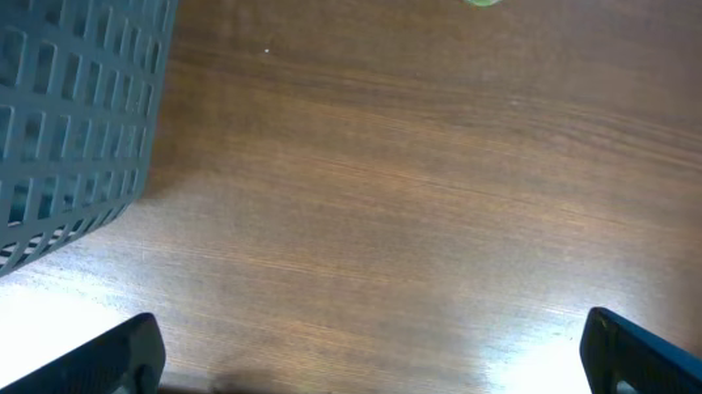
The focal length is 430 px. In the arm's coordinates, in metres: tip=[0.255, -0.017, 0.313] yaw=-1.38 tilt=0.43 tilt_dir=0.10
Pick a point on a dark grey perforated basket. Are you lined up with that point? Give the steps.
Dark grey perforated basket: at (64, 8)
Where the gripper would land: (361, 209)
Gap right in the picture ≈ -0.162 m
Gap up in the picture ≈ 0.124 m
Picture right, in the arm's axes = (cos(yaw), sin(yaw)) = (cos(-1.38), sin(-1.38)) = (0.190, -0.982)
Picture up, in the arm's axes = (-sin(yaw), cos(yaw)) = (0.982, 0.190)
Move = gap right · picture right + gap up · picture up = -0.162 · (0.190, -0.982) + 0.124 · (0.982, 0.190) = (0.091, 0.183) m
Target = tip + move = (0.255, -0.017) + (0.091, 0.183) = (0.346, 0.166) m
Distance to move = √(0.091² + 0.183²) = 0.204 m
Lined up (within 0.02 m)? 0.204 ≥ 0.02, so no
